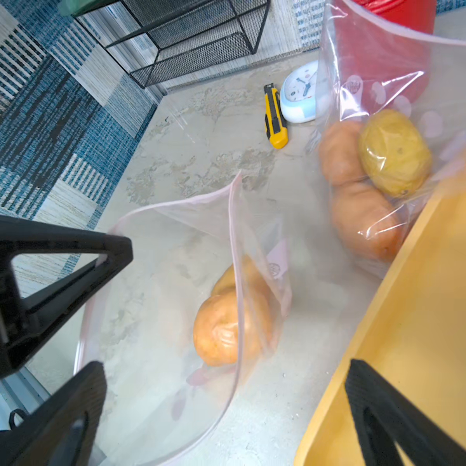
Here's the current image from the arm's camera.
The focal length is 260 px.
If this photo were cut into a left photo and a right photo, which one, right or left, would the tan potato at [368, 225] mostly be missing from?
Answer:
left
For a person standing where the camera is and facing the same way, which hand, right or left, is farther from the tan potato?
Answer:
left
